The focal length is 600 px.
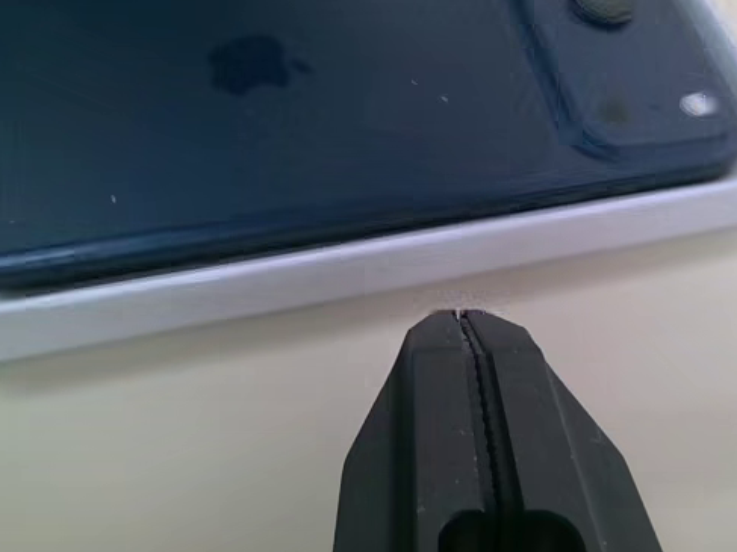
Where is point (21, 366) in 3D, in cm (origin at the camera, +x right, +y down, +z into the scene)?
(-6.7, 1.8, 11.8)

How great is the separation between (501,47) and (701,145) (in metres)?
0.050

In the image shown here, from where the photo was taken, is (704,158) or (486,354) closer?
(486,354)

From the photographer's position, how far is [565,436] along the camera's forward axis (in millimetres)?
64

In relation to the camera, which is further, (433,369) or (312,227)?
(312,227)

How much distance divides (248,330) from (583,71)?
9.5 cm

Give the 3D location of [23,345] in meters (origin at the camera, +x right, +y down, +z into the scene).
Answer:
(-0.065, 0.013, 0.115)

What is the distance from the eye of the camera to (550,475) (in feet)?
0.194

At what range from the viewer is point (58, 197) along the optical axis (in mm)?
114

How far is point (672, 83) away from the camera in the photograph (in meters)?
0.136

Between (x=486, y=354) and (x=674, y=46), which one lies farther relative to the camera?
(x=674, y=46)

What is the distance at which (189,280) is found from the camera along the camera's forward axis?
0.109m

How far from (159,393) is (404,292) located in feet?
0.170

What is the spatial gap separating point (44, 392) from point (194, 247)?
4.0cm

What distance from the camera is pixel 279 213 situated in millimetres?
113

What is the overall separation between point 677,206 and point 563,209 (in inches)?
1.12

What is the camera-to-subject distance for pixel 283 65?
0.424 ft

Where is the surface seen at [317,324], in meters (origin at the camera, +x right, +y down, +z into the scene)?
(-0.010, 0.010, 0.121)

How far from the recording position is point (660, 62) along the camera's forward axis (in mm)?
139

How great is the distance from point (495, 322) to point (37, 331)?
0.084 m

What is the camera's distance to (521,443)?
62mm
